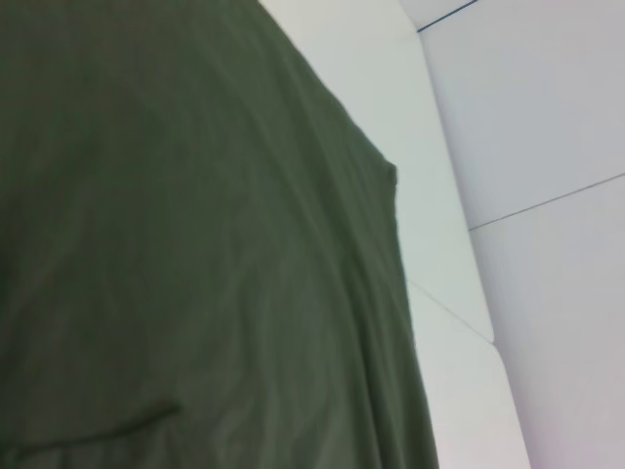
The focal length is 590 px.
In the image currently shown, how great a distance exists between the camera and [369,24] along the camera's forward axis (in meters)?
0.753

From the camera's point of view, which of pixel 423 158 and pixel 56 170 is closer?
pixel 56 170

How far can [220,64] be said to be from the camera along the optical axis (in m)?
0.378

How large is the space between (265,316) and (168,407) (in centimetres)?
9.2

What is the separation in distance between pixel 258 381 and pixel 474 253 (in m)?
0.604

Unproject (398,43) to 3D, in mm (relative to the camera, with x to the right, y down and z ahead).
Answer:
(134, -282, 866)

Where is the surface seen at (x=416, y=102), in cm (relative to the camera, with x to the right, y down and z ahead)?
(15.4, -19.0, 83.4)

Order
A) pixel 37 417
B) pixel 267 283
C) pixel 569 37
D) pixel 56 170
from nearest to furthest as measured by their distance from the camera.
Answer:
1. pixel 37 417
2. pixel 56 170
3. pixel 267 283
4. pixel 569 37

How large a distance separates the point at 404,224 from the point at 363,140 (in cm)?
10.0

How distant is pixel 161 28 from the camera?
33.4cm

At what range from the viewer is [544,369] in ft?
2.498

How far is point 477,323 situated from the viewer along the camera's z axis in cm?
72.5

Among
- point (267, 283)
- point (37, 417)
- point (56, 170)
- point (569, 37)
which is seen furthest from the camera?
point (569, 37)

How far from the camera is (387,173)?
0.587m

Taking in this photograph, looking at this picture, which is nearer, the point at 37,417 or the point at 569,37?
the point at 37,417

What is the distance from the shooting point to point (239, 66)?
0.400m

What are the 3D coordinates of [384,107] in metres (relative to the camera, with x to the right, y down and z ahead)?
(0.090, -0.150, 0.684)

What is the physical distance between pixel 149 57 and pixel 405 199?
38.0cm

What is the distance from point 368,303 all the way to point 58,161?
25.5 centimetres

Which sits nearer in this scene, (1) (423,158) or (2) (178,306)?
(2) (178,306)

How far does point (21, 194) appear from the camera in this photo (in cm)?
21.6

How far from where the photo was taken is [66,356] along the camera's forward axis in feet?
0.684
